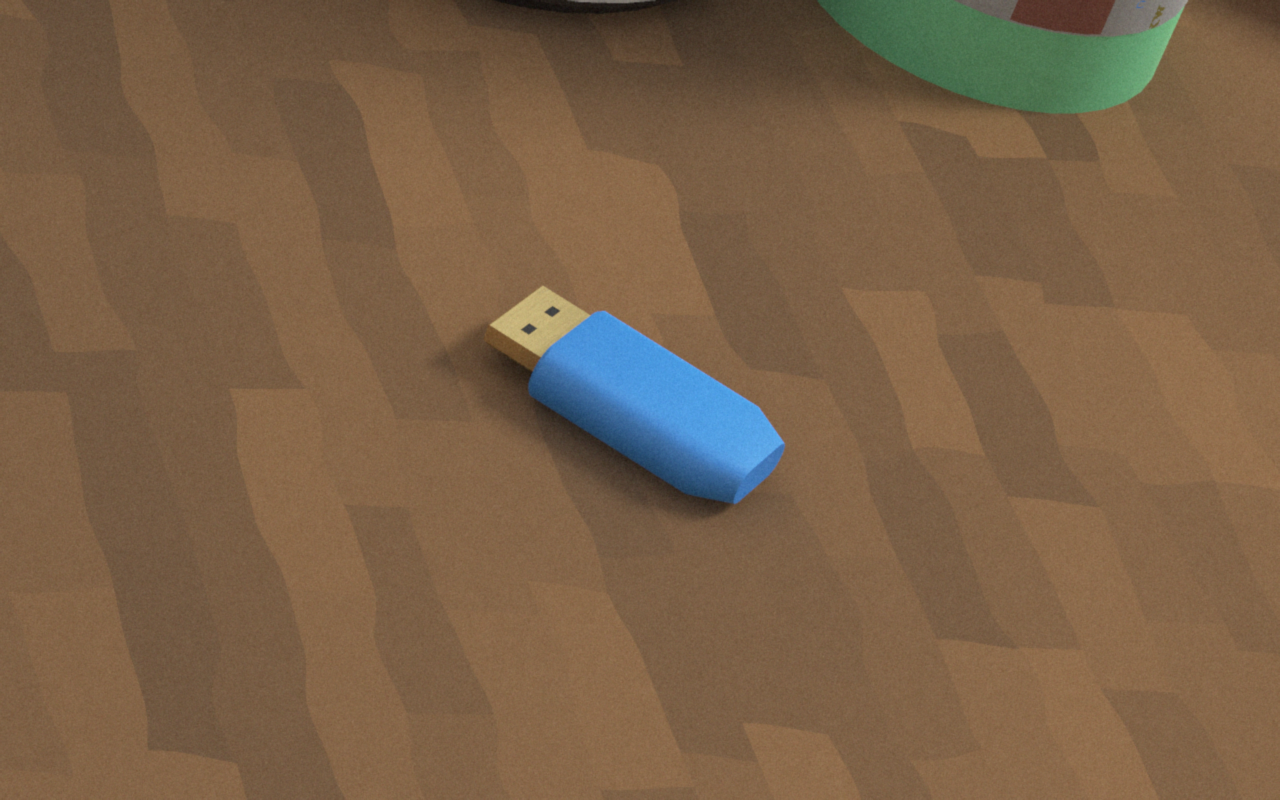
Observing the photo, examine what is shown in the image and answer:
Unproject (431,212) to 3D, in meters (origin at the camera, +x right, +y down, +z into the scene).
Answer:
(-0.029, -0.026, 0.625)

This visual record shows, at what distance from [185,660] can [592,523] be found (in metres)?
0.068

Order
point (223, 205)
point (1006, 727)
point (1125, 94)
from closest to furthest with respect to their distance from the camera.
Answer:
point (1006, 727)
point (223, 205)
point (1125, 94)

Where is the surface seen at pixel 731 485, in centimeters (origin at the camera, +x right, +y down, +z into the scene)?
(1.2, 1.1, 58.8)

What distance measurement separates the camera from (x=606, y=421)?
1.939 feet

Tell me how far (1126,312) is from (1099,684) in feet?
0.291

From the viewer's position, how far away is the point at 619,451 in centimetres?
59.3

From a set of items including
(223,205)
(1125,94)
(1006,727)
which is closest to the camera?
(1006,727)

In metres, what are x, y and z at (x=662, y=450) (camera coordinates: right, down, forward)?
(0.003, 0.007, 0.588)

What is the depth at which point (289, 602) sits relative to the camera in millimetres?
551

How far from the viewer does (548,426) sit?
59.5 centimetres

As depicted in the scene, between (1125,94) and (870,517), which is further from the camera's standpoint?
(1125,94)

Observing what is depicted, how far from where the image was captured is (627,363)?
59.7 cm

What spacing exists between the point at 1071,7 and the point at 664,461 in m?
0.133

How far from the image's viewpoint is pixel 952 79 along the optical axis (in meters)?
0.692

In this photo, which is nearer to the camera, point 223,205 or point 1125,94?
point 223,205

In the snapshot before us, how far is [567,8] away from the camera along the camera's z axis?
0.673 metres

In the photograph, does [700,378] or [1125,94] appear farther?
[1125,94]

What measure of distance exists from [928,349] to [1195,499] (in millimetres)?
44

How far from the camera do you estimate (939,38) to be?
689 mm

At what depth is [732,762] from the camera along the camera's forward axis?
553 mm

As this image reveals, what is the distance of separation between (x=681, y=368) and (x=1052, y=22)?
4.59 inches

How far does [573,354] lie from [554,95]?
75 mm
